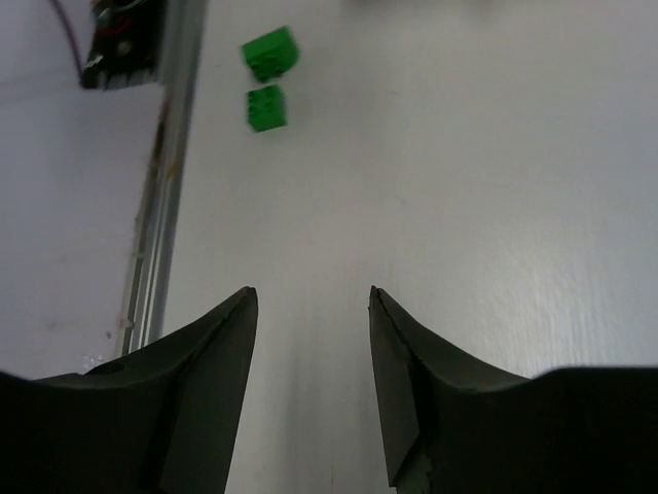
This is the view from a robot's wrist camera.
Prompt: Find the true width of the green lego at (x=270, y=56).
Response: 47 mm

